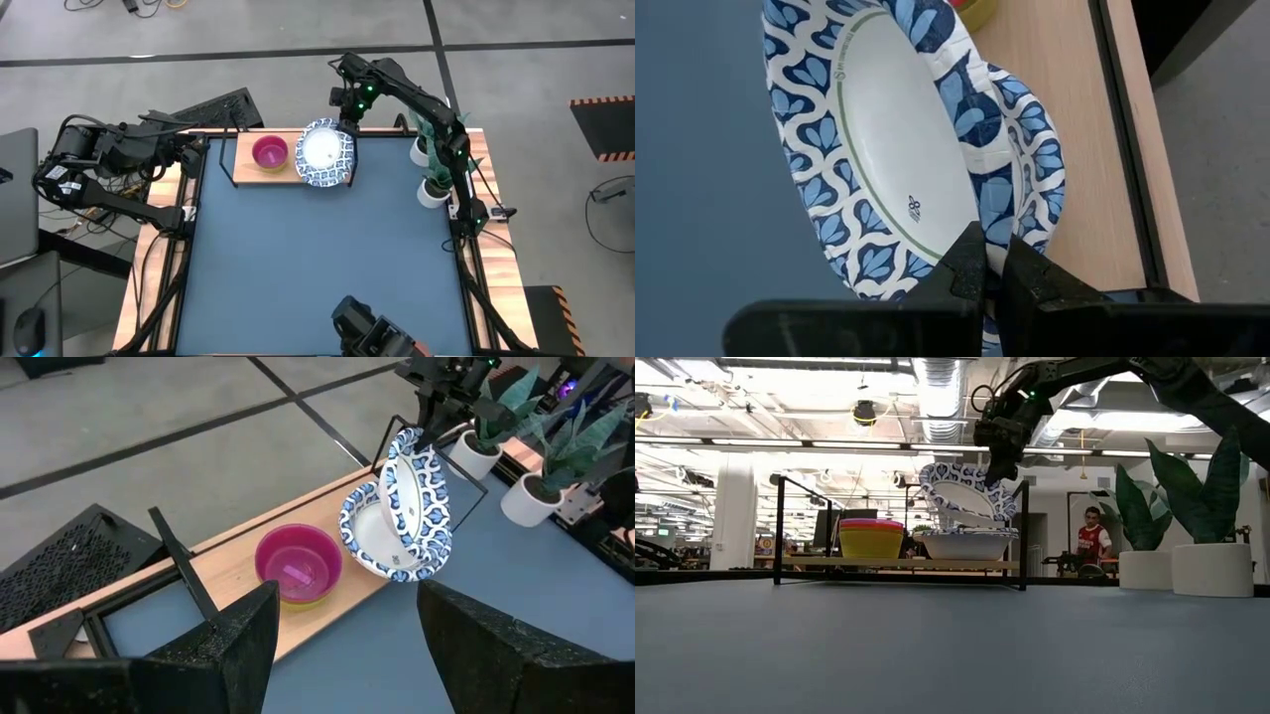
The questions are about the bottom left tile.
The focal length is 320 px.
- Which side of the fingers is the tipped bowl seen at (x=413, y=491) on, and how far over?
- right: 13.7 cm
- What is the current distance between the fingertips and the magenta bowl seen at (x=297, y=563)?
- 36.1 cm
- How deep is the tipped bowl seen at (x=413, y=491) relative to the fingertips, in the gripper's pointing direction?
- 41.5 cm
